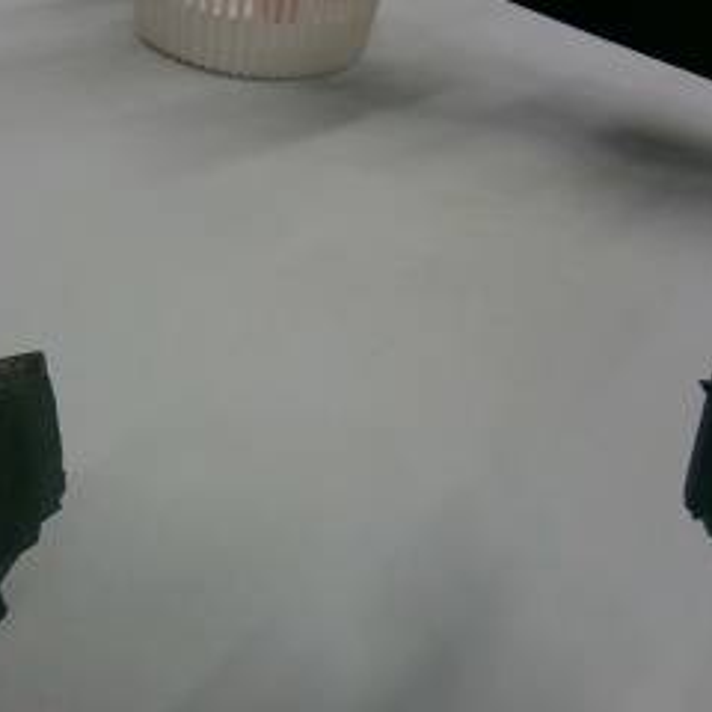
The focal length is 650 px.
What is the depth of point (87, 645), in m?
0.131
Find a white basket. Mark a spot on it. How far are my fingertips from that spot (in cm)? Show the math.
Where the fingertips would meet: pixel (366, 399), depth ≈ 11.4 cm
White basket: pixel (244, 37), depth ≈ 33.4 cm
Forward = object depth - fingertip depth = 33.4 - 11.4 = 22.0 cm
Right of the fingertips ≈ -4.5 cm
Down from the fingertips ≈ -17.4 cm
Distance = sqrt(forward^2 + right^2 + down^2) = sqrt(22.0^2 + (-4.5)^2 + (-17.4)^2) = 28.4 cm
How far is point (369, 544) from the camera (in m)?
0.160
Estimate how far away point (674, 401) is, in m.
0.222
